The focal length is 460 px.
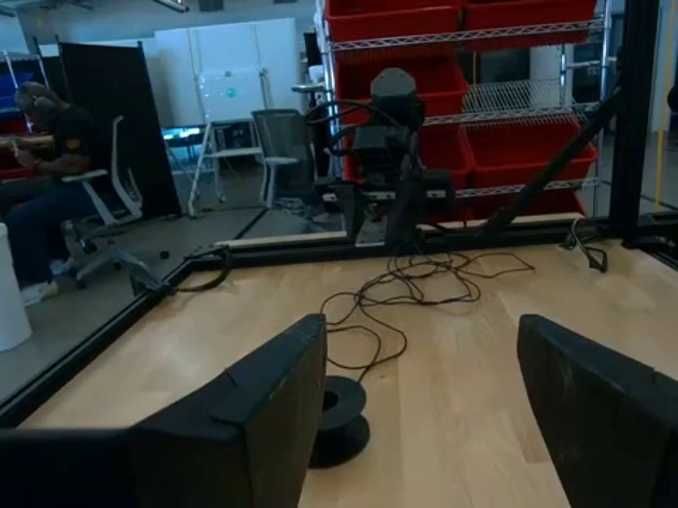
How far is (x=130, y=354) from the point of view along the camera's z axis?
1.730 feet

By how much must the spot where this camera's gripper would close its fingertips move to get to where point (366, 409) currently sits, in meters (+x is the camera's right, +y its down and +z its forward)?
(0.002, 0.110, 0.272)

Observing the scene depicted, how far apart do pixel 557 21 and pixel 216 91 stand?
3055mm

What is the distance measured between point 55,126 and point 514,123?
8.507 feet

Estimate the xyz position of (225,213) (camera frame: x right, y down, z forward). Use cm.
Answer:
(-95.3, -34.2, 401.3)

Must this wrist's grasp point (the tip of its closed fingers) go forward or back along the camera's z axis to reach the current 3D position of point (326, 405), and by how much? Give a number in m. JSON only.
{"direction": "forward", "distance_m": 0.252}

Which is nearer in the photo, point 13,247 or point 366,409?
point 366,409

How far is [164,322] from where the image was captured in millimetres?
598

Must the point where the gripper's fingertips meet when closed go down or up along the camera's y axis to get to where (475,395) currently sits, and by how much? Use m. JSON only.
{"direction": "down", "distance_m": 0.101}

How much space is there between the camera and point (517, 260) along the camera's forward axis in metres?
0.651

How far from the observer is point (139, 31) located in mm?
3962

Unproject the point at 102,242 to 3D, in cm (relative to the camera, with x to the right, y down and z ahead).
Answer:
(-182.1, -9.2, 374.3)

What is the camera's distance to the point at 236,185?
168.34 inches

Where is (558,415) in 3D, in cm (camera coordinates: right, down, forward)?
(4.3, 3.2, 8.5)

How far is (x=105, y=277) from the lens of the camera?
3.246 metres

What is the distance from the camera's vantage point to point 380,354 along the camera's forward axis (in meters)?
0.457

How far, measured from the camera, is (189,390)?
444 millimetres

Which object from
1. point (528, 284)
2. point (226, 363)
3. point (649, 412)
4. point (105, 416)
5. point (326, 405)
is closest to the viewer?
point (649, 412)

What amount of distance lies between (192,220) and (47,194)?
3.908 ft

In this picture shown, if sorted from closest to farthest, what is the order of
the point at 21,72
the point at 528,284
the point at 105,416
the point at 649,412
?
the point at 649,412
the point at 105,416
the point at 528,284
the point at 21,72

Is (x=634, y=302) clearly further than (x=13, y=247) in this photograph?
No

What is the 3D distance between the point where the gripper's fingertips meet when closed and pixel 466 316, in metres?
0.422

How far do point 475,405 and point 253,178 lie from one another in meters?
4.151

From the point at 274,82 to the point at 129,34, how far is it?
1.282 meters

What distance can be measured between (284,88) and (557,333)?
4032 mm

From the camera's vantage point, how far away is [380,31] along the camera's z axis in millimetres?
1387

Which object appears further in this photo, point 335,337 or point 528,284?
point 528,284
